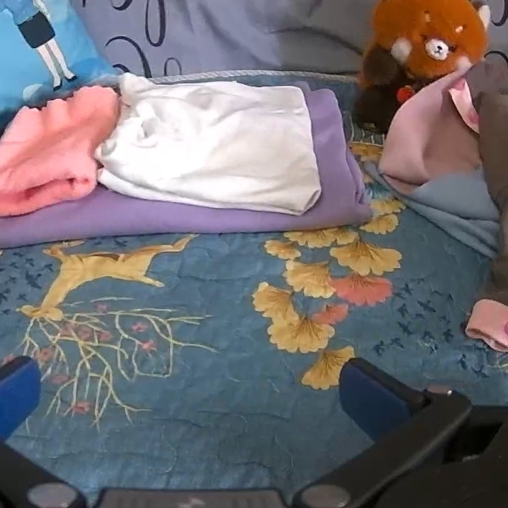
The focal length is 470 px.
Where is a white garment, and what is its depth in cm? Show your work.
Position in the image: (217, 143)
Edges: (110, 136), (314, 152)
Apparent size = sqrt((314 - 110)^2 + (152 - 136)^2) = 205 px
Actual size ≈ 19.6 cm
Distance from the camera = focal length * actual size / apparent size = 470 * 19.6 / 205 = 44.9 cm
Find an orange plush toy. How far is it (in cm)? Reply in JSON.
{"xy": [430, 33], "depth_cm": 44.1}
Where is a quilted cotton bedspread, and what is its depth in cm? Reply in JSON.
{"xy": [190, 358], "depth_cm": 31.8}
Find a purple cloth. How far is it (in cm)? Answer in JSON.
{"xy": [103, 212], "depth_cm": 41.2}
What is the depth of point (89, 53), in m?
0.61
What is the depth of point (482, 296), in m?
0.34
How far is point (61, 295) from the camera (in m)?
0.37
